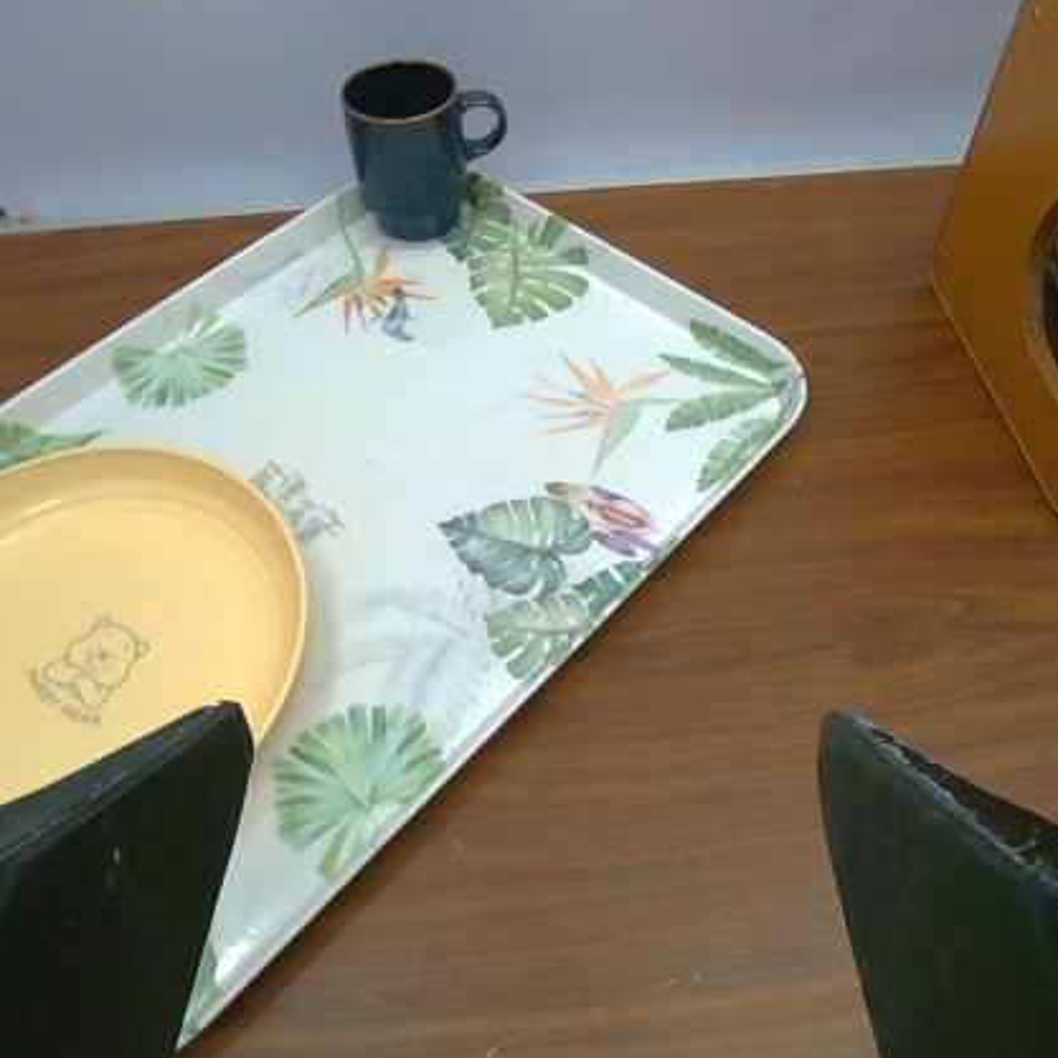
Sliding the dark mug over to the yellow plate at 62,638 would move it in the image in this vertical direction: down.
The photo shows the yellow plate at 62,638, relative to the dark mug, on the left.
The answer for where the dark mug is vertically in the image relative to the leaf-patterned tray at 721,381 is up.
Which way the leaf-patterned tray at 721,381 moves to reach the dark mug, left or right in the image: left.
